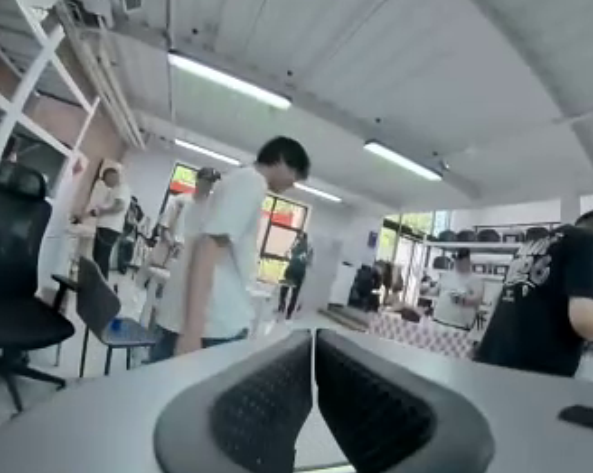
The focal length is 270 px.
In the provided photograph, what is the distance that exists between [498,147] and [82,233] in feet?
17.21

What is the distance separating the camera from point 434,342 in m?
2.28

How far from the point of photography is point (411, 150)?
11.231 ft

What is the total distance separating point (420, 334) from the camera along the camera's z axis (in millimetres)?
2406

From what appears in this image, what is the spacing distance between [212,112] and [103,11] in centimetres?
220.6

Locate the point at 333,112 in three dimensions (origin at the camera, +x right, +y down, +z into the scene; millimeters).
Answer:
(425, -1432, 2915)

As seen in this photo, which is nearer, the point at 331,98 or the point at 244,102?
the point at 331,98

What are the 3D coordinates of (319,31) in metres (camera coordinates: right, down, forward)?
(0.174, -1.682, 1.853)

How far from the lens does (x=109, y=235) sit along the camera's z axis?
3.15 m

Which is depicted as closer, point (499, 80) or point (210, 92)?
point (499, 80)

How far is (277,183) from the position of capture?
1.09 meters

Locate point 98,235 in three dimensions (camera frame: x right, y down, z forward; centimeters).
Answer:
(-254.4, 4.9, 311.1)

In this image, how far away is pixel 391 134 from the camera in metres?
3.18

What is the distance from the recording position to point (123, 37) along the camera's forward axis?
2019 mm

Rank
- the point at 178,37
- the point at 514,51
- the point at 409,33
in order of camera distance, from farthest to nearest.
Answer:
the point at 178,37
the point at 409,33
the point at 514,51

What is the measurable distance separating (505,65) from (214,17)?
8.277ft

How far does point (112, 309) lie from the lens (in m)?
1.28

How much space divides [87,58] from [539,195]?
19.341ft

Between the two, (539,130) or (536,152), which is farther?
(536,152)

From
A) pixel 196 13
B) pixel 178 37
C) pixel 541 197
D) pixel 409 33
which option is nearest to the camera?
pixel 409 33

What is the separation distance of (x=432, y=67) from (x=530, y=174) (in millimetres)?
2384

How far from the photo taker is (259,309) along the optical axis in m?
2.21

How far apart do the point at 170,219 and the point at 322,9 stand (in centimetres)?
203.0
